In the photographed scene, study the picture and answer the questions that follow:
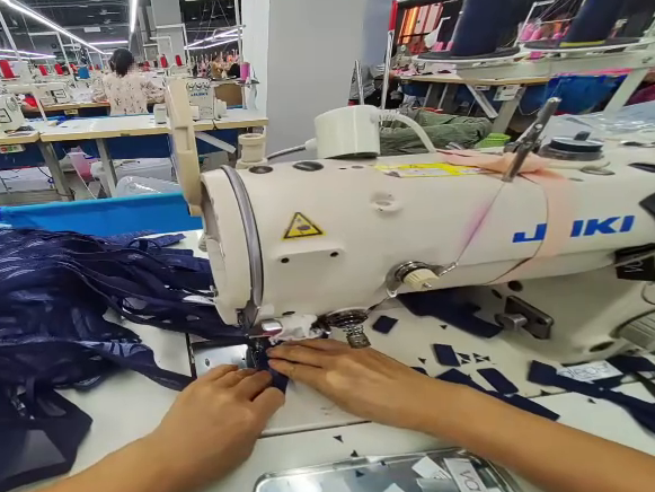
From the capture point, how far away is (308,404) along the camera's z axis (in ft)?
1.02

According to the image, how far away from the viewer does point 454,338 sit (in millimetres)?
419

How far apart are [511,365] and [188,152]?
1.255 ft

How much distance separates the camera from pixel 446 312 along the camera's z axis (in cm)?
45.7

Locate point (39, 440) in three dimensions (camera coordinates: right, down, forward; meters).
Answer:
(-0.223, 0.209, 0.223)

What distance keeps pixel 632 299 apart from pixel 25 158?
7.446ft

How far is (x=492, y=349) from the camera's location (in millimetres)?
417

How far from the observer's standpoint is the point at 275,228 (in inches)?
7.23

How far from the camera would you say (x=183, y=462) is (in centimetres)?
20.3

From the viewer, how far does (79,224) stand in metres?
0.66

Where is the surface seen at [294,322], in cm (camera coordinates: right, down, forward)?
(-2.2, 6.7, 24.1)

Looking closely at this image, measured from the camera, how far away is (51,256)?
303mm

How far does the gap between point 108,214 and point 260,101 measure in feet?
5.77

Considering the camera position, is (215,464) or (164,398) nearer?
(215,464)

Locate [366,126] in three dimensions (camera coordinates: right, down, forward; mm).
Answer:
(21, -103, 258)

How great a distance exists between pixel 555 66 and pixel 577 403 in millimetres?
526

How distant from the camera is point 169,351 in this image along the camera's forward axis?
33.4cm

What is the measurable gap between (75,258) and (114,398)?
0.19m

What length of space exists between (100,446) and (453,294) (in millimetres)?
415
